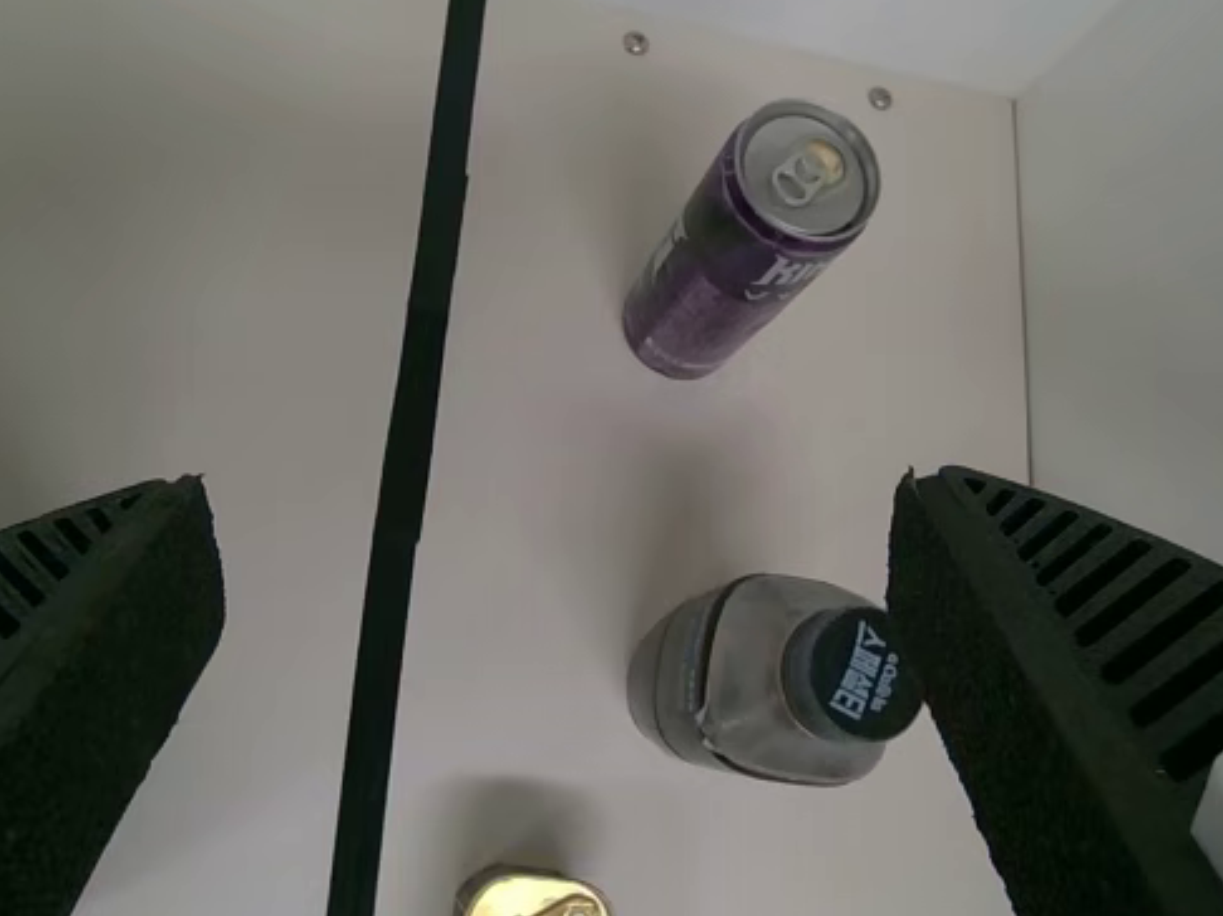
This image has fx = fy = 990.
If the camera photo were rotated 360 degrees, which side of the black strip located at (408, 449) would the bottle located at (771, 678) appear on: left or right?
Right

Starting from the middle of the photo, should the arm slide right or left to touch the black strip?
Left

